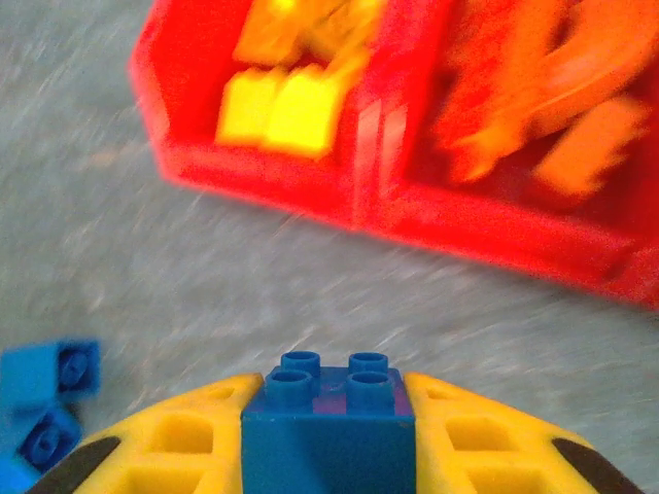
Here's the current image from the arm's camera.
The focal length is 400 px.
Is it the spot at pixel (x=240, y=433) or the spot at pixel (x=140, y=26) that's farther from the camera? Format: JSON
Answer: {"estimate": "spot at pixel (x=140, y=26)"}
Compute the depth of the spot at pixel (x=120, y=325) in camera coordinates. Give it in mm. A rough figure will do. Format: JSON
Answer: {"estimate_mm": 248}
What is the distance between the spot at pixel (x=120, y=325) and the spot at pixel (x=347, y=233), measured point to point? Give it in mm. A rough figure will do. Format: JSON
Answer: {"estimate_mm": 153}
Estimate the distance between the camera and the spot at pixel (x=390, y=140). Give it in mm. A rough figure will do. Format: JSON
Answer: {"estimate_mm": 161}
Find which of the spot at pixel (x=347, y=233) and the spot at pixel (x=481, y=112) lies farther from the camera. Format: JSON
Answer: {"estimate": "spot at pixel (x=347, y=233)"}
